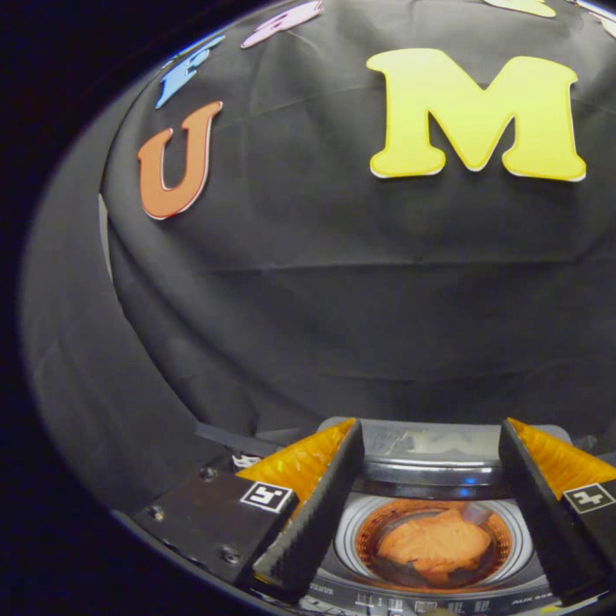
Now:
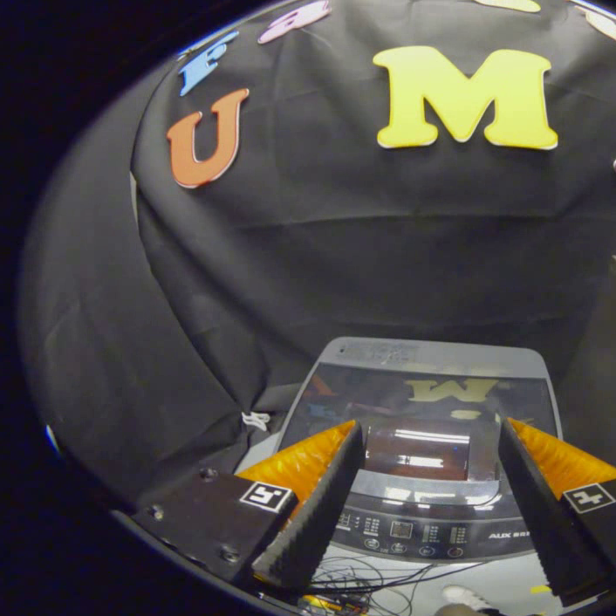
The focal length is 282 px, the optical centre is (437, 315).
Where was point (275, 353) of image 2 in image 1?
[263, 401]
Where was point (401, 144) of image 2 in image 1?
[400, 173]
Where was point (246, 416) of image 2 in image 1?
[237, 459]
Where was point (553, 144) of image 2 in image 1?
[581, 175]
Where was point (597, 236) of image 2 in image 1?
out of view
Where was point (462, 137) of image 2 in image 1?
[476, 165]
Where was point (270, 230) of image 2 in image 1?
[246, 275]
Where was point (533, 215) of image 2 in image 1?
[553, 259]
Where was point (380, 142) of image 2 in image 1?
[374, 170]
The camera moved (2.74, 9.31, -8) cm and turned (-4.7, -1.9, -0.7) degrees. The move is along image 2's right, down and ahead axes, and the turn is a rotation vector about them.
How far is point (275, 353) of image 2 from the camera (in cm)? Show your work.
In image 1: (263, 401)
Lens distortion: too large to triangulate
Depth ≈ 82.5 cm
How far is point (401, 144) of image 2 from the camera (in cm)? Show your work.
In image 1: (400, 173)
Lens distortion: too large to triangulate
Depth ≈ 45.0 cm
